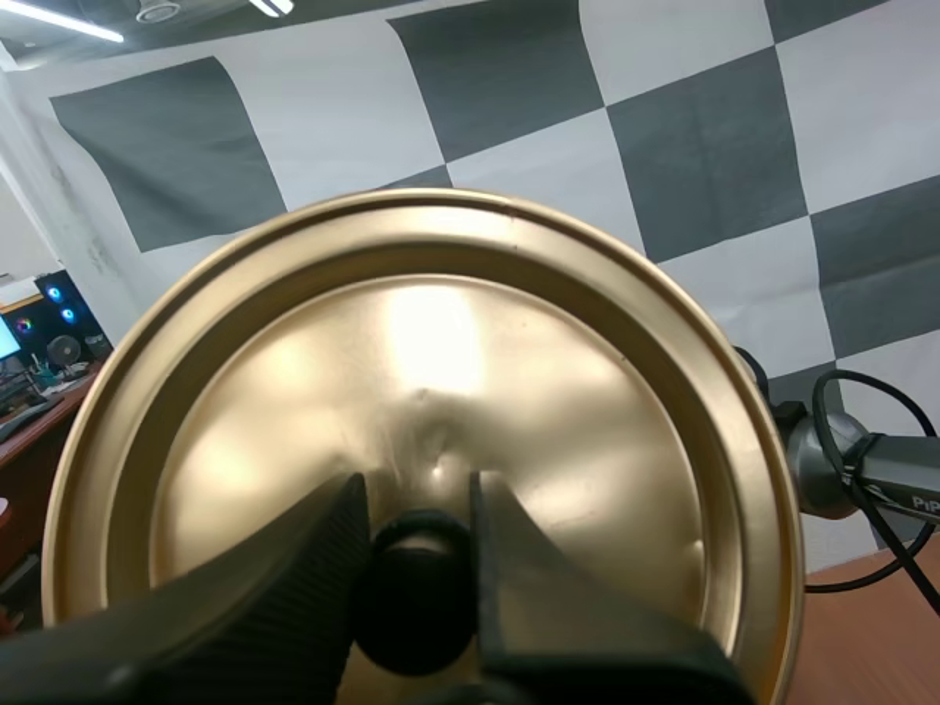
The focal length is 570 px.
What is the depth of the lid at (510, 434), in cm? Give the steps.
True size ≈ 17.1 cm
Edge pixels: (95, 388), (782, 465)
Size in the image = √((782 - 95)² + (465 - 388)²) = 691 px
Distance = focal length · true size / size in the image = 570 · 17.1 / 691 = 14.1 cm
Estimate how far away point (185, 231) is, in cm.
55.4
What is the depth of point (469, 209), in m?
0.149
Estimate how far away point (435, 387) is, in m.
0.149
